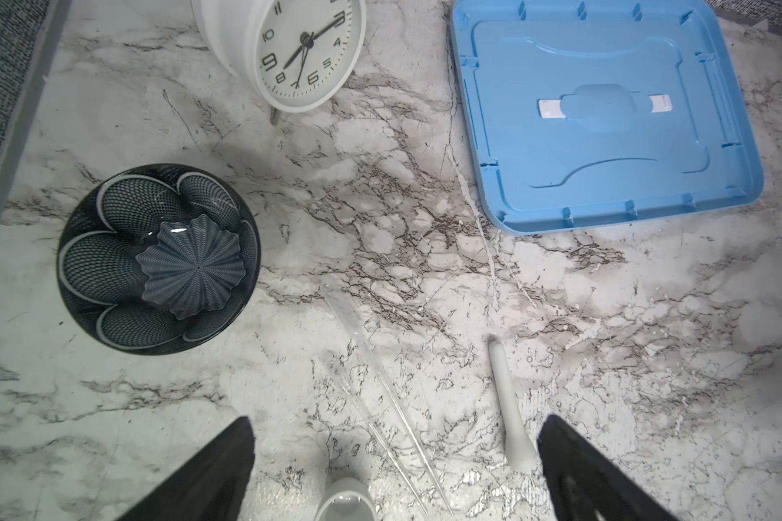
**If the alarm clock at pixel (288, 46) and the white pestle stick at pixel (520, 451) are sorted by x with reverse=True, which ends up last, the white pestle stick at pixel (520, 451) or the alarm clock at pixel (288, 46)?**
The alarm clock

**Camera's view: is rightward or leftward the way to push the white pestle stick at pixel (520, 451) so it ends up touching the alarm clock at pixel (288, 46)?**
Leftward

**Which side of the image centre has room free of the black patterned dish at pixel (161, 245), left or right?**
Right

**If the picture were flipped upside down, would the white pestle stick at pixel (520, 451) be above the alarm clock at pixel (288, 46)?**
Yes

